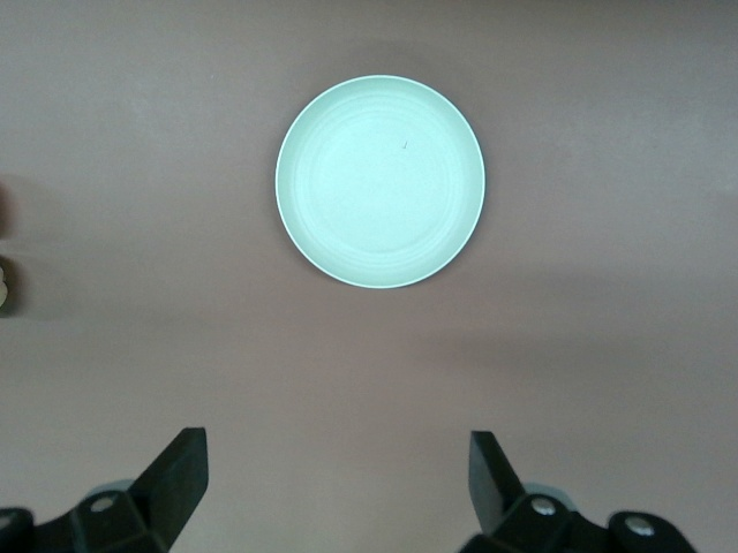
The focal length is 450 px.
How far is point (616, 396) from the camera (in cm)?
55.1
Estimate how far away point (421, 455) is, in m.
0.575
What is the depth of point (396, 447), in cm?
57.4
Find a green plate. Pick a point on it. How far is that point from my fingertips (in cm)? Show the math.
Where the fingertips would meet: pixel (342, 440), depth ≈ 16.4 cm
Green plate: pixel (381, 182), depth ≈ 49.9 cm
Ahead = object depth − fingertip depth = 49.9 − 16.4 = 33.5 cm
Right of the fingertips ≈ 2.1 cm
Down from the fingertips ≈ -16.7 cm
Straight-line distance = √(ahead² + right² + down²) = √(33.5² + 2.1² + (-16.7)²) = 37.5 cm
